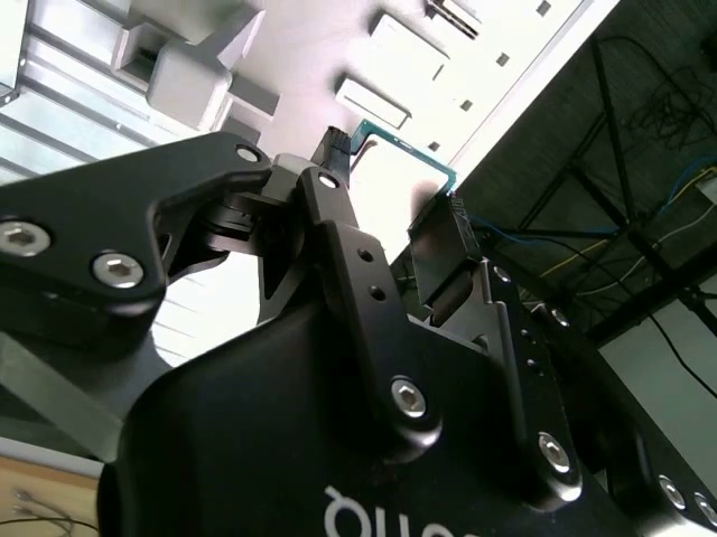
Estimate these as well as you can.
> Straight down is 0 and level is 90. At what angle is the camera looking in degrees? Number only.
39
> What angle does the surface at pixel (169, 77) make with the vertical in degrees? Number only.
89
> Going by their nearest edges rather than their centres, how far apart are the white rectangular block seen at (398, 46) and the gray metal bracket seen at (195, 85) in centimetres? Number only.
6.9
